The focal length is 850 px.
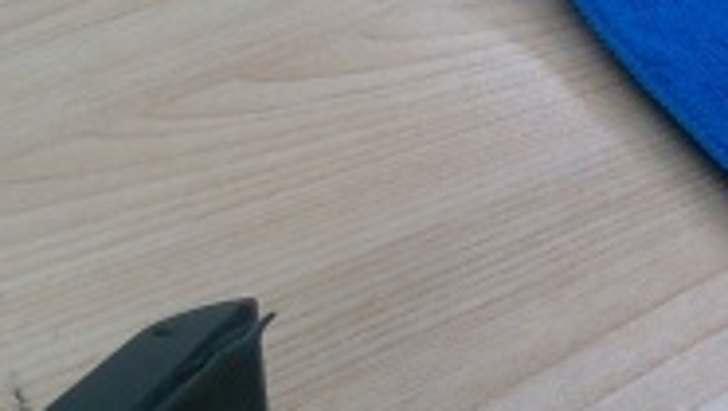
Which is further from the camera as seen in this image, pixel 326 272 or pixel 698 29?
pixel 698 29

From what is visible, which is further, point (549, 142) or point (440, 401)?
point (549, 142)

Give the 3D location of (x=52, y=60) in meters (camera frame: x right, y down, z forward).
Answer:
(-0.072, -0.034, 0.225)

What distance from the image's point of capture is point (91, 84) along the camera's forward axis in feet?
0.714

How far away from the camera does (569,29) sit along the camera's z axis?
0.681 ft

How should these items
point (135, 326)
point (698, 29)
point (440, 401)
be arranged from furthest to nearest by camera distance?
point (698, 29) → point (135, 326) → point (440, 401)

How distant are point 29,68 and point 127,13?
2.7cm

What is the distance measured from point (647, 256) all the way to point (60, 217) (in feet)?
0.395

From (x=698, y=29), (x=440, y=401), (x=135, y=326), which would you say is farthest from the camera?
(x=698, y=29)

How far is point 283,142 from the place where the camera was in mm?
196

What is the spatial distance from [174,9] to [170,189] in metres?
0.062

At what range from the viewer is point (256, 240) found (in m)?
0.178

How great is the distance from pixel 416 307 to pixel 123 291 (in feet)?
0.187

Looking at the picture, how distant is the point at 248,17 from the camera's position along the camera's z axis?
0.227 metres

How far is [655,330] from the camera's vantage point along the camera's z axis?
0.489 ft

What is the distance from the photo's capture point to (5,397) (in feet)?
0.537

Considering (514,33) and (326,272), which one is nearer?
(326,272)

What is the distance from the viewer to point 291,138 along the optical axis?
196mm

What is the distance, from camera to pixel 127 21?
9.13 inches

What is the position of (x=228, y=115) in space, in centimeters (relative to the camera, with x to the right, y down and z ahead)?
(-2.9, -2.0, 20.4)

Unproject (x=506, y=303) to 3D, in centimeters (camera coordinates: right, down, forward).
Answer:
(2.7, 1.8, 15.9)
